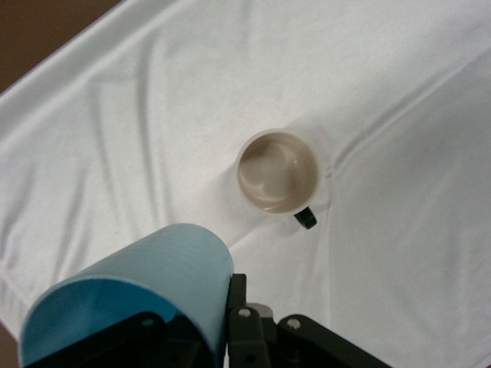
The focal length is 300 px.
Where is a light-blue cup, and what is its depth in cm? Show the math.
Pixel: (178, 268)
Edges: (42, 295), (226, 295)
Apparent size = 226 - 42 = 184 px
True size ≈ 7.5 cm
Depth = focal length * true size / apparent size = 300 * 7.5 / 184 = 12.2 cm
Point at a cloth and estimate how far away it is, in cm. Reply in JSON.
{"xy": [123, 133], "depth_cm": 39.4}
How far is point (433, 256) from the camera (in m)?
0.417
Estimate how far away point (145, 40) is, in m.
0.388
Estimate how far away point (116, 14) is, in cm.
38.1
